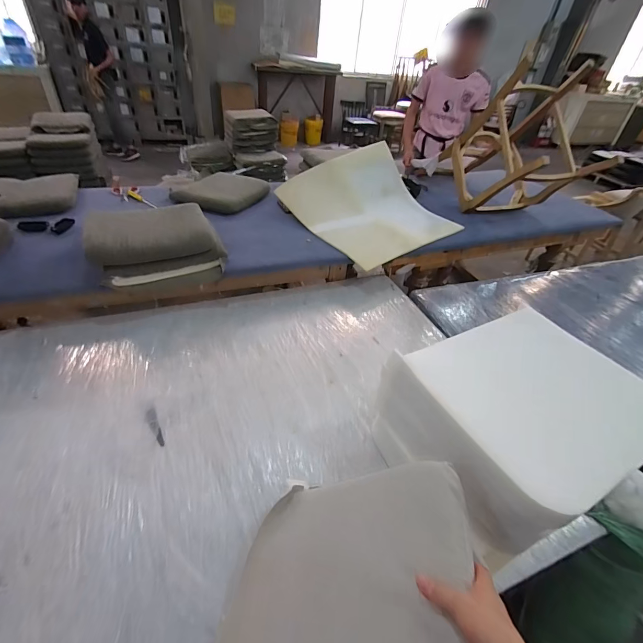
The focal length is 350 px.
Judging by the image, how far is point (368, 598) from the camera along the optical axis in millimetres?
548

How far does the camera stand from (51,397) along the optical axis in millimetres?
1033

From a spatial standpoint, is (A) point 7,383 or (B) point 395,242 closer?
(A) point 7,383

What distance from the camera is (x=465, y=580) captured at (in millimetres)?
495

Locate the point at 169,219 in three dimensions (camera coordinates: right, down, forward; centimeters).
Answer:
(-56.6, -38.0, 128.9)

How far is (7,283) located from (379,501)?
1472 millimetres

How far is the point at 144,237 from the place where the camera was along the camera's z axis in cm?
123.3

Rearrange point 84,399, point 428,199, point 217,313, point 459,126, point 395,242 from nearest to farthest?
1. point 84,399
2. point 217,313
3. point 395,242
4. point 428,199
5. point 459,126

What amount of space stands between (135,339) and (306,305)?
2.129ft

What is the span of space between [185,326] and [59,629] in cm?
84.2

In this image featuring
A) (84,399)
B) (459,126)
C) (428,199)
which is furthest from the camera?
(459,126)

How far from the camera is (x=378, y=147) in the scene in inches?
80.24

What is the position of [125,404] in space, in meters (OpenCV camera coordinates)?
(-0.575, 0.243, 1.019)

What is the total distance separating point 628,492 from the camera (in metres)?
0.864

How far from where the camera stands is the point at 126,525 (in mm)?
782

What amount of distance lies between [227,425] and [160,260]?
676 mm

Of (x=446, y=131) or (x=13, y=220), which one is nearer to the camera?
(x=13, y=220)

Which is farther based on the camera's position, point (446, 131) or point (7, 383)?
point (446, 131)

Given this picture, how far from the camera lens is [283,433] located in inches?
38.98

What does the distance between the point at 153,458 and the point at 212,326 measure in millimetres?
522

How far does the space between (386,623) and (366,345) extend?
0.867 m

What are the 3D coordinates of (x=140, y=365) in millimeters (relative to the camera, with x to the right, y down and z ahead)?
(-594, 143, 1137)

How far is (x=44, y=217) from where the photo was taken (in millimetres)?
1533
